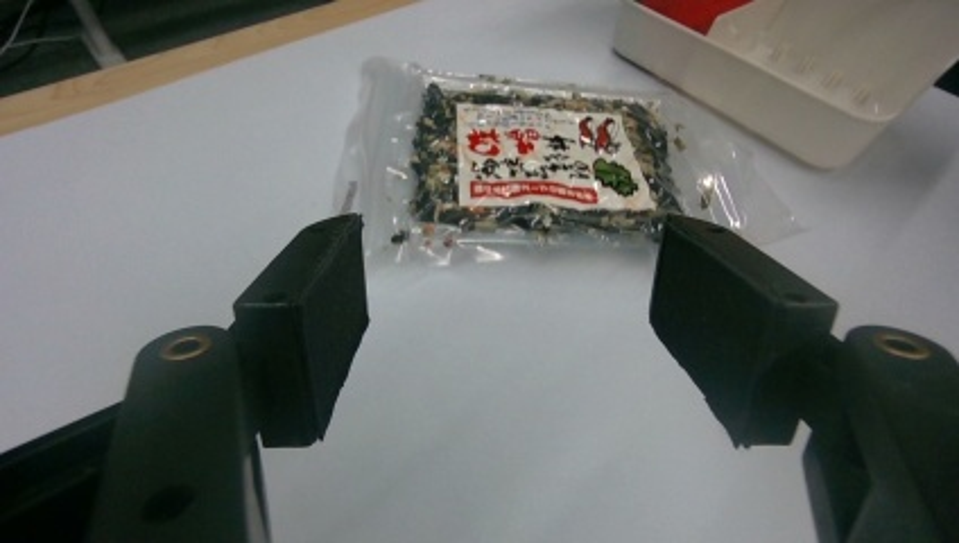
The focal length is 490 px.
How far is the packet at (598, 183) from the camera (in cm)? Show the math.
Physical size ≈ 29.8 cm
Opposite edges: (344, 154), (780, 204)
Size in pixels = √((780 - 344)² + (204 - 154)²) = 439 px
Distance from the camera = focal length · physical size / size in pixels = 490 · 29.8 / 439 = 33.3 cm
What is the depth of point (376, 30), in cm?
41.9
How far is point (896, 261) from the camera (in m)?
0.318
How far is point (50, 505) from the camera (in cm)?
6.1
